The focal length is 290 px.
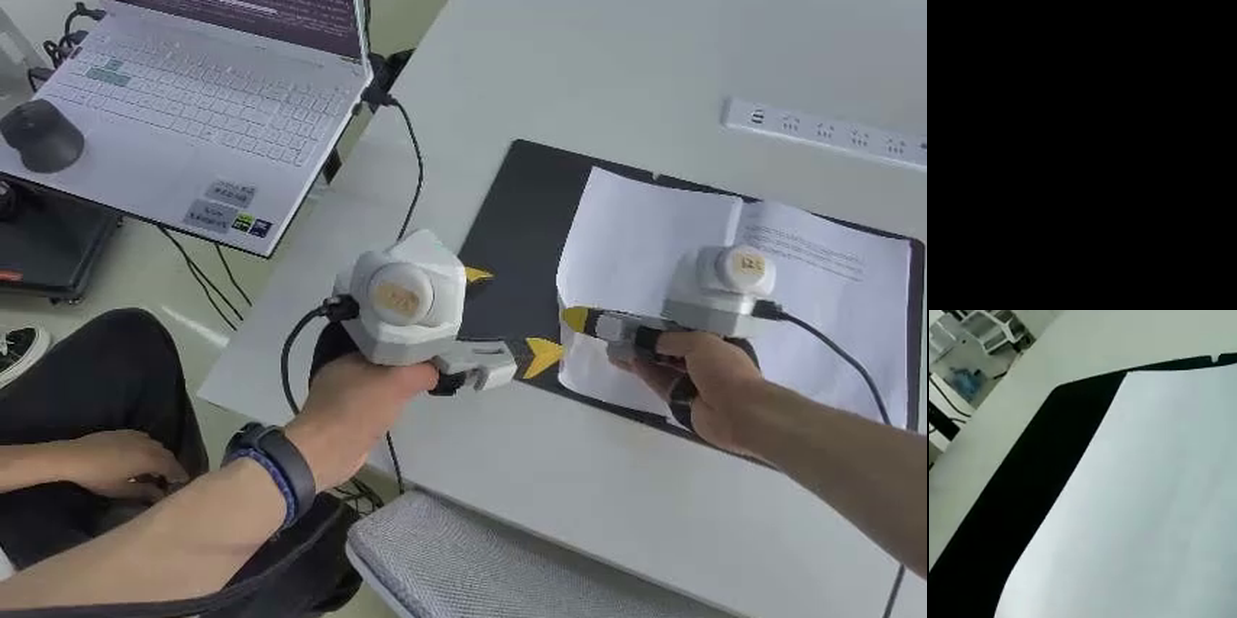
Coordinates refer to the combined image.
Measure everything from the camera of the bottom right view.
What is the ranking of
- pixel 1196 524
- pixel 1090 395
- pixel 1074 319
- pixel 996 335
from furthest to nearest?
pixel 996 335 > pixel 1074 319 > pixel 1090 395 > pixel 1196 524

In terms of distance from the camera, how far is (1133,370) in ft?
0.805

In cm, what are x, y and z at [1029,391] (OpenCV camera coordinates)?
(-6.2, -9.2, 35.2)

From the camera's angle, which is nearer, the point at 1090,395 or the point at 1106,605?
the point at 1106,605

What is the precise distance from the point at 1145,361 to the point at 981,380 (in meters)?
3.831

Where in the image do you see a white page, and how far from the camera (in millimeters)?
(1199, 551), 108 millimeters

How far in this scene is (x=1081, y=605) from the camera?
0.386 ft

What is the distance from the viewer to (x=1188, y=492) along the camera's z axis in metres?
0.132

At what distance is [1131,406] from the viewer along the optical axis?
20.9 cm

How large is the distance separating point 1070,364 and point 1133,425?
18.4 centimetres

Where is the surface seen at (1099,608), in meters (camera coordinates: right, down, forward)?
(0.010, 0.060, 0.112)

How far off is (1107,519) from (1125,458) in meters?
0.042

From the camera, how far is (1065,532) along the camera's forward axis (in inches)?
6.16

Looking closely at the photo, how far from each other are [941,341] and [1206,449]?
12.885 feet

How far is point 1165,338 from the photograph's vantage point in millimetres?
261

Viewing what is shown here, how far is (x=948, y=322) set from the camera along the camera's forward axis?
119.48 inches

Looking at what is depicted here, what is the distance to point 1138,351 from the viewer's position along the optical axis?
267 millimetres

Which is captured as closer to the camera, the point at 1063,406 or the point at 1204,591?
the point at 1204,591
